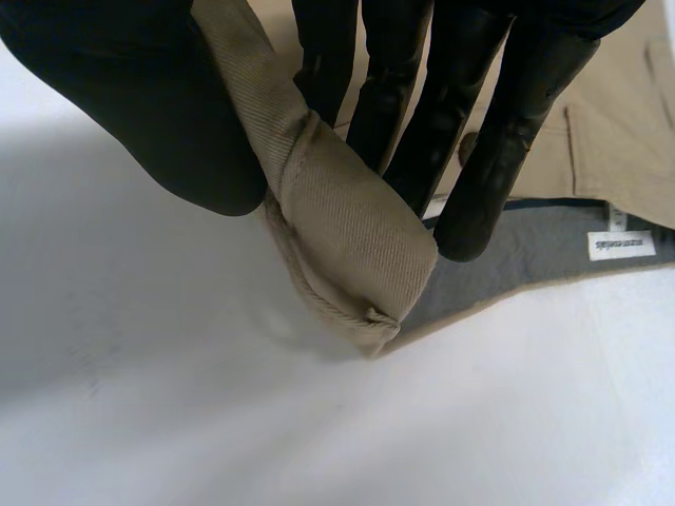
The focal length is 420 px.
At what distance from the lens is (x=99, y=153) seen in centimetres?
26.7
